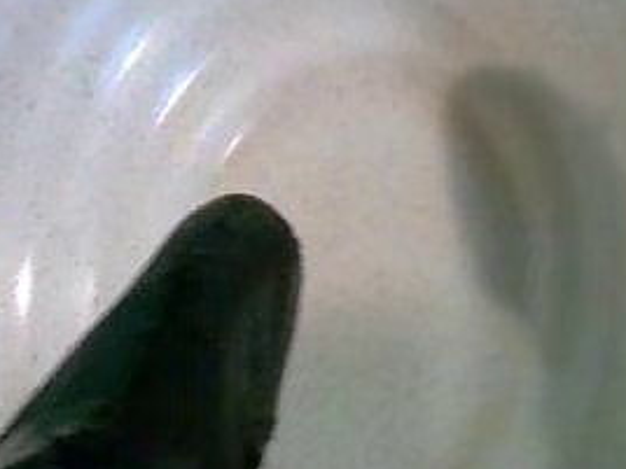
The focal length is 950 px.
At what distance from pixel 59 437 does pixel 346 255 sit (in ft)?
0.27

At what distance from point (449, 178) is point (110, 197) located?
0.06 m

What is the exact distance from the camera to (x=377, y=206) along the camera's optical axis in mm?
147

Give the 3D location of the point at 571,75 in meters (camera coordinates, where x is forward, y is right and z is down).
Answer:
(0.109, 0.031, -0.019)

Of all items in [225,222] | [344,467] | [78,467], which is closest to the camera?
[78,467]

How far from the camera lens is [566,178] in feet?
0.38

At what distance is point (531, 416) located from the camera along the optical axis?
11.6 centimetres

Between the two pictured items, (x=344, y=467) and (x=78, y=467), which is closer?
(x=78, y=467)

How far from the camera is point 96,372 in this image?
0.07 m

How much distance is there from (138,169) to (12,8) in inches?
1.32

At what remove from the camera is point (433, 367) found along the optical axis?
13.5cm

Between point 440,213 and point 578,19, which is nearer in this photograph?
point 578,19

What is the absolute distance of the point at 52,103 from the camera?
0.17m

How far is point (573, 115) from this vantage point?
0.11m

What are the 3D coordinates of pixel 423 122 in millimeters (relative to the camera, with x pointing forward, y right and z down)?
(144, 17, -17)

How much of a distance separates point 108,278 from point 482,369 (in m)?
0.07

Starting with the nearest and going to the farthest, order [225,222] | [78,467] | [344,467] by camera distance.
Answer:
[78,467] → [225,222] → [344,467]

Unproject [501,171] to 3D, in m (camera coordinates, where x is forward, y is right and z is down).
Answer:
(0.133, 0.027, -0.009)

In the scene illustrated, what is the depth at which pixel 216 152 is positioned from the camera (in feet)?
0.54

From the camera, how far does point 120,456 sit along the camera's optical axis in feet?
0.22

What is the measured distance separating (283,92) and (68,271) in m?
0.05

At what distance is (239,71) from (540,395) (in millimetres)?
80

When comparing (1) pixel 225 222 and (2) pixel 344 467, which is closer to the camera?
(1) pixel 225 222
